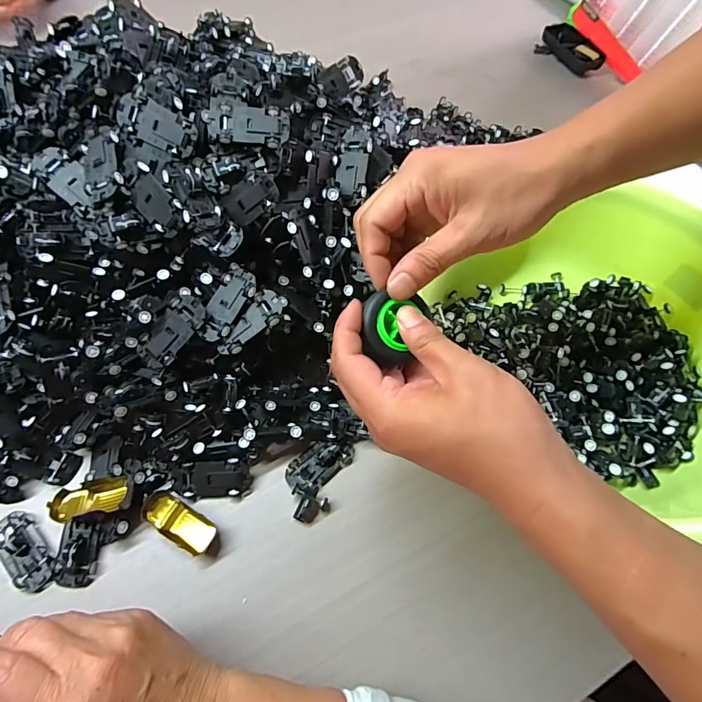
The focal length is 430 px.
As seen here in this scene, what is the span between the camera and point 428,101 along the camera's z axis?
24.45 inches

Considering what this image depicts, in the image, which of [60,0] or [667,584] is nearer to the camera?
[667,584]

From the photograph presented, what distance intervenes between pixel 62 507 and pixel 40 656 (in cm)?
14.1

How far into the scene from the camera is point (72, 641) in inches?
9.37

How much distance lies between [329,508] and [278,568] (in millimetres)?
61

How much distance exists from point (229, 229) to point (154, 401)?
153mm

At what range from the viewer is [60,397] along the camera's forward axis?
35.9 centimetres

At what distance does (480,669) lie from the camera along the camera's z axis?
336 mm

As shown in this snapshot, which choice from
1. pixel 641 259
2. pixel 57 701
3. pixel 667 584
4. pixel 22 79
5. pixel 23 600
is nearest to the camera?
pixel 667 584

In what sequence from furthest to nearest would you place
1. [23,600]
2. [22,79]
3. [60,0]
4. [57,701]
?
[60,0], [22,79], [23,600], [57,701]

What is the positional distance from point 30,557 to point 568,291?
56.2cm

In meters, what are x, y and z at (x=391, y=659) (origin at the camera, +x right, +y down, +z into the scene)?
(0.030, 0.233, 0.334)

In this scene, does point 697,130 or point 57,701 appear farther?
point 697,130

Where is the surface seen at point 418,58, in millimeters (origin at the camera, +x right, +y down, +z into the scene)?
(108, -477, 687)

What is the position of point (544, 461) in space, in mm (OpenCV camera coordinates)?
(90, 52, 207)

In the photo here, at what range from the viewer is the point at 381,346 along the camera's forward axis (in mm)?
269

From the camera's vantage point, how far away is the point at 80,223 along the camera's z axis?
1.095 feet

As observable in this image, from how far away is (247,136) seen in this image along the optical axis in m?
0.343

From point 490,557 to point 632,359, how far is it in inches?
8.78

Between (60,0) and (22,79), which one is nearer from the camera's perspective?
(22,79)

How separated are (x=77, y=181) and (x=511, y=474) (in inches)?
14.66

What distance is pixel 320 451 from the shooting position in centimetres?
38.4

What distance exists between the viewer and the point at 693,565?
193 mm
